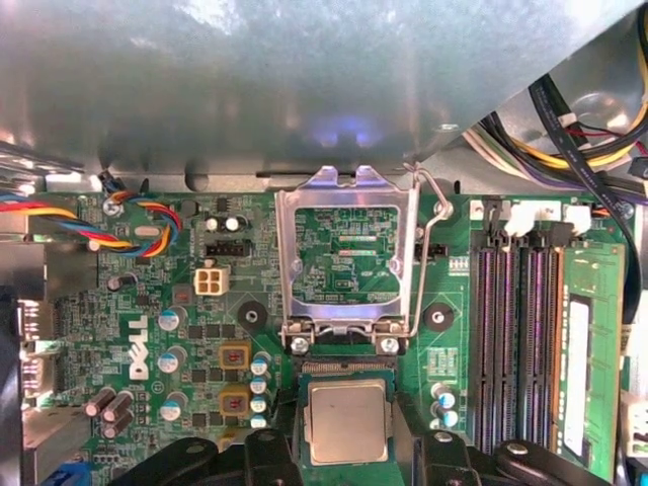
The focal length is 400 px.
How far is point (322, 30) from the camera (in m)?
0.05
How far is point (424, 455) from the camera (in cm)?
10.2
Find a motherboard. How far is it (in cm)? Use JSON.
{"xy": [185, 344], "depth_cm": 16.2}
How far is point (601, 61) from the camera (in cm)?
16.8
